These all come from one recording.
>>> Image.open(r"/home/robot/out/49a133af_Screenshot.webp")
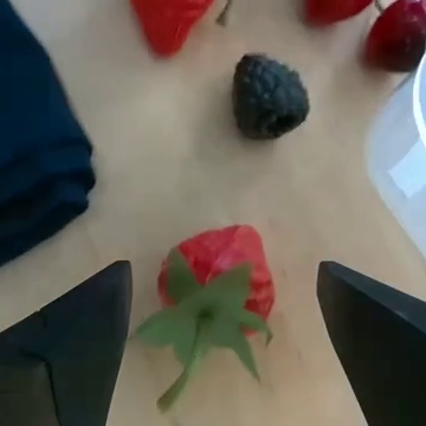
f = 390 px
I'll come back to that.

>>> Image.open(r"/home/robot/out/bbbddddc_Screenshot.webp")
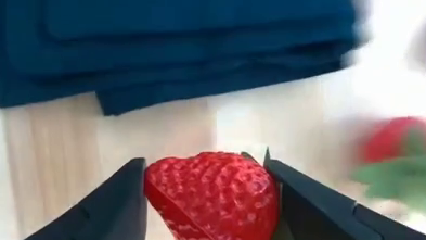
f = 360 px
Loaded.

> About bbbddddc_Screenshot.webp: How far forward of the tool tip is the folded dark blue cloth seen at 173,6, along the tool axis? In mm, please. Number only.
36
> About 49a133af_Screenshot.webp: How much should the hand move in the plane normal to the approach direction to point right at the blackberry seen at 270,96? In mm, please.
10 to the right, 48 up
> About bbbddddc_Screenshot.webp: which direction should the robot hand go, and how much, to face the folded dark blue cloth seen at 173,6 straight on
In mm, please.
13 to the left, 47 up
